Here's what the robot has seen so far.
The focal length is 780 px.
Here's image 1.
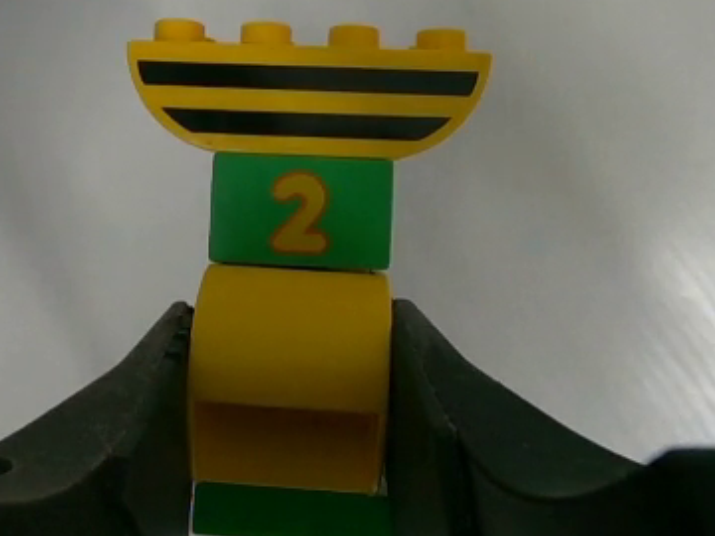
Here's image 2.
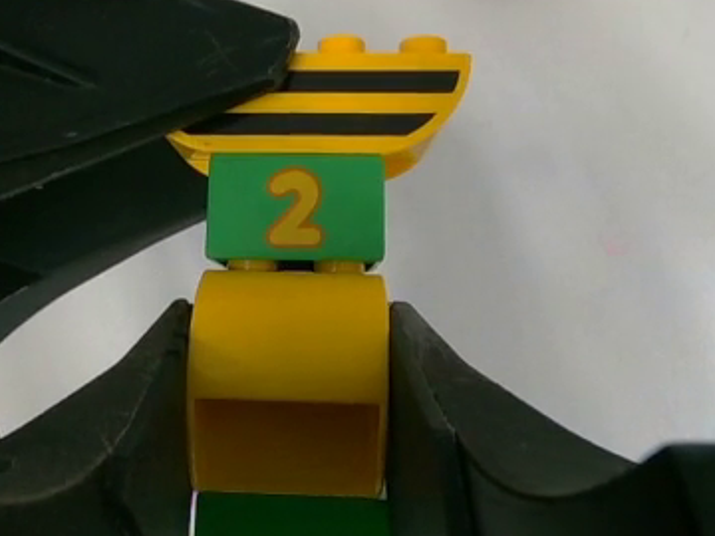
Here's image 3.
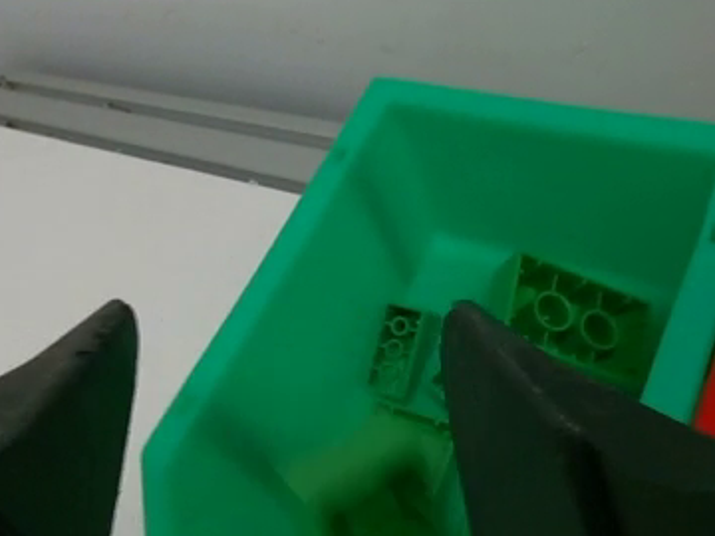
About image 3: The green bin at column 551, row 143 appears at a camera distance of 23.2 cm.
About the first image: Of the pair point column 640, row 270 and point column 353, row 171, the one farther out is point column 640, row 270.
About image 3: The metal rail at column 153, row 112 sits 45.1 cm from the camera.
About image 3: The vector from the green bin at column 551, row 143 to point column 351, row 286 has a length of 7.8 cm.
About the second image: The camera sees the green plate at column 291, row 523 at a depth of 13.8 cm.
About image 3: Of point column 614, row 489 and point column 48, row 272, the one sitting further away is point column 48, row 272.
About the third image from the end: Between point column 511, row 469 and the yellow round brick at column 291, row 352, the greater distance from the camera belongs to the yellow round brick at column 291, row 352.
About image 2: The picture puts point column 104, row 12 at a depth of 13.5 cm.
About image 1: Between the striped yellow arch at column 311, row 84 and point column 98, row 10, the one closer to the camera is the striped yellow arch at column 311, row 84.
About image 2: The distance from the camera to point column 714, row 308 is 29.2 cm.
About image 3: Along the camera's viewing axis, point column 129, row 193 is 38.7 cm out.
